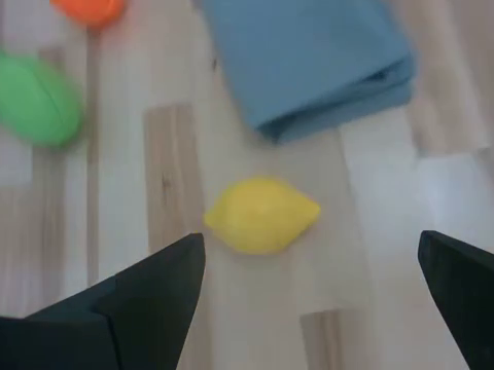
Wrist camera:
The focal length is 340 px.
A graduated filter darkens the photo progressively toward its bottom edge. Which of the bright green toy or the yellow lemon gets darkened more? the yellow lemon
Using top-left origin pixel coordinates, which of the yellow lemon or the bright green toy has the minimum vertical coordinate? the bright green toy
Which way would a fan aimed from the bright green toy at the yellow lemon push the air, right or left as seen by the camera? right
Shifting the yellow lemon which way, left or right in the camera view, would widen the horizontal gap between it and the bright green toy? right
